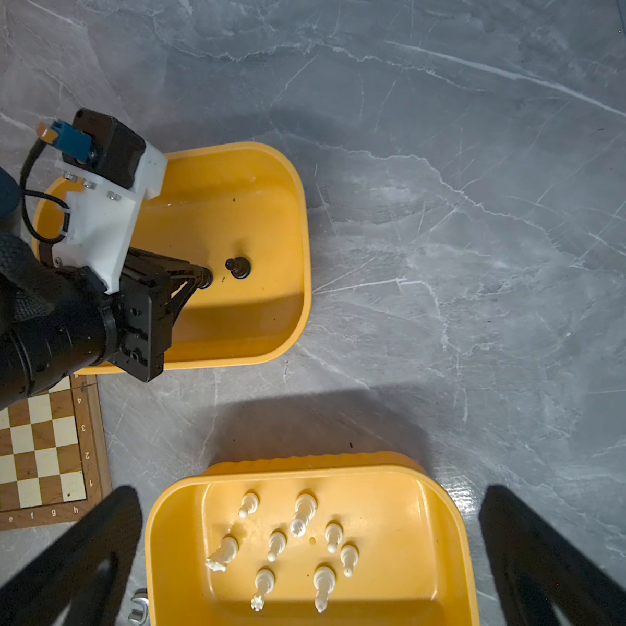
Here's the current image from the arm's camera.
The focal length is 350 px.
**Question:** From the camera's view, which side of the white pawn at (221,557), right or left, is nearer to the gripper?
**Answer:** Right

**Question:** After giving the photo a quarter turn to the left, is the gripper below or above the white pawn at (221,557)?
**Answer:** Above

